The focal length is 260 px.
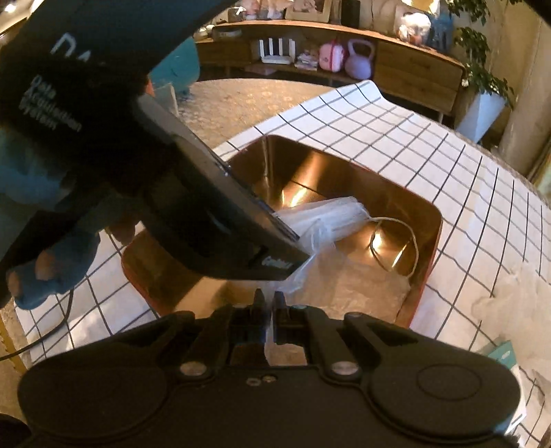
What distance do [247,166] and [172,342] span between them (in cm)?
18.9

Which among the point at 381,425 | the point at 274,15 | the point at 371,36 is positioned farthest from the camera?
the point at 274,15

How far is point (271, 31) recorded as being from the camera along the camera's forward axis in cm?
134.9

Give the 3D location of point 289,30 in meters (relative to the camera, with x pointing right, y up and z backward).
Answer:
(0.131, 1.361, -1.300)

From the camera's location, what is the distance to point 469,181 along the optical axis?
0.293 meters

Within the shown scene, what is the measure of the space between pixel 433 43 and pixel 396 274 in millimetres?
1690

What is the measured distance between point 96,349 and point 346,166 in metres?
0.223

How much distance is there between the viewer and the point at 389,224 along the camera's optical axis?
0.223 meters

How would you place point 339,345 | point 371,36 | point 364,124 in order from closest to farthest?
point 339,345 → point 364,124 → point 371,36

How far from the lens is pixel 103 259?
235mm

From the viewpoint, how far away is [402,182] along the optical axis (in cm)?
29.2

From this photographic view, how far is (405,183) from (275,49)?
171.8cm

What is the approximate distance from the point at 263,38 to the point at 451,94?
4.195 feet

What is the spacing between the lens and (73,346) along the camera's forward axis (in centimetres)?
18.1

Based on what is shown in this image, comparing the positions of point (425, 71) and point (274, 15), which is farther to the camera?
point (274, 15)

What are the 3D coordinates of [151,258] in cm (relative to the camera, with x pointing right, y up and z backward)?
(-8.9, -1.7, -17.7)

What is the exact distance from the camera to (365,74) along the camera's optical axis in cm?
122.4

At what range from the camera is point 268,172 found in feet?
0.854

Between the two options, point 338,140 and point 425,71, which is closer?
point 338,140

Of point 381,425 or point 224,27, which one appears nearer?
point 381,425

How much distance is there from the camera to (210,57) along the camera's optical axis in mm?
1624

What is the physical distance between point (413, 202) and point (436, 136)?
0.910ft

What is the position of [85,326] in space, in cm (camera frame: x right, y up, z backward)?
(-18.2, -9.0, -19.4)
